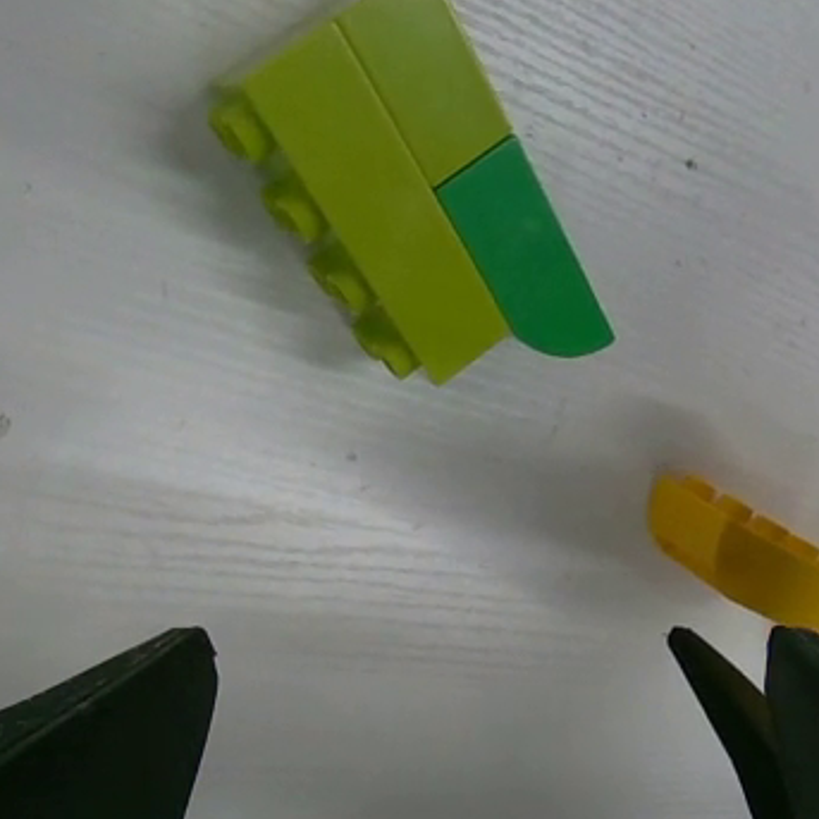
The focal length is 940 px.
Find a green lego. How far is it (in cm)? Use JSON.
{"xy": [500, 211], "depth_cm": 17.4}
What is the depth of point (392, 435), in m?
0.216
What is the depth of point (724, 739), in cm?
20.9
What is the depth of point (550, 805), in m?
0.289
